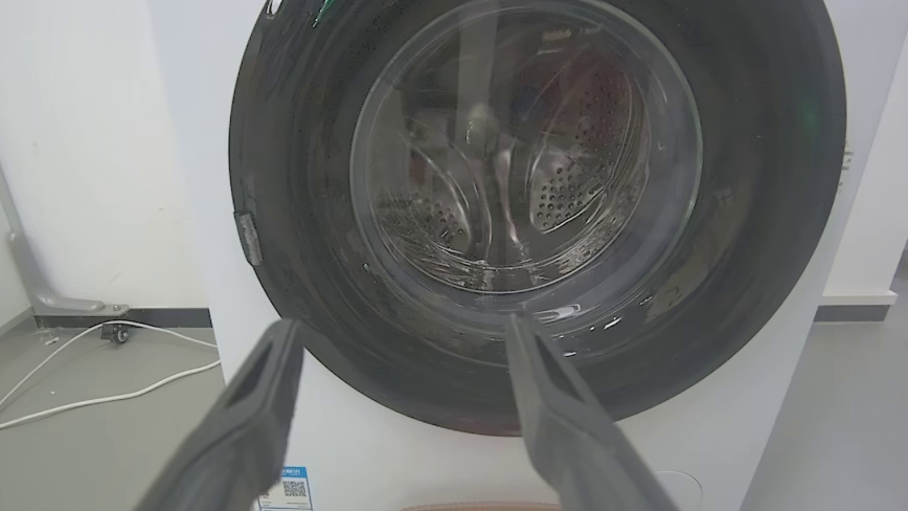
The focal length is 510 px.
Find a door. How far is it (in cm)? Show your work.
Pixel: (286, 142)
Opposite edges: (231, 185), (837, 185)
Apparent size = 837 - 231 = 606 px
True size ≈ 48.6 cm
Distance from the camera = focal length * true size / apparent size = 510 * 48.6 / 606 = 40.9 cm
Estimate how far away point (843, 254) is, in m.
1.09
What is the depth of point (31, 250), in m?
1.13
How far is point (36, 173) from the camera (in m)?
1.05
